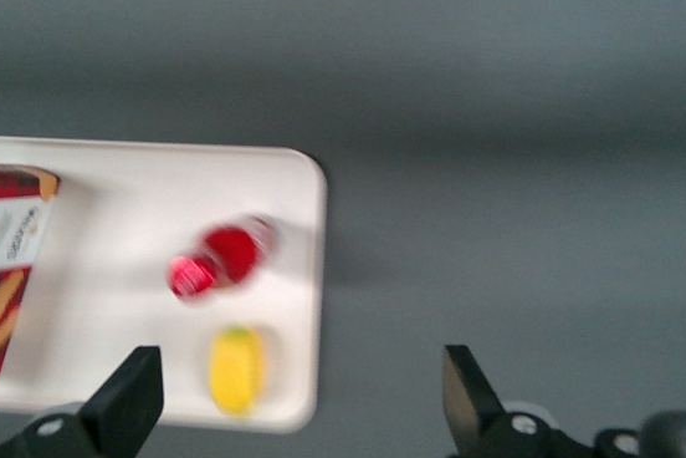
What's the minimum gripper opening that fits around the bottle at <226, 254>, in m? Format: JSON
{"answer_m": 0.048}
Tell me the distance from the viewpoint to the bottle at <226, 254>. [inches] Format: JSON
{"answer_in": 14.8}
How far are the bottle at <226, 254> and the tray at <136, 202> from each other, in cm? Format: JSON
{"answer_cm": 15.1}
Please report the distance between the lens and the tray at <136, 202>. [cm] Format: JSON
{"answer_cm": 47.1}
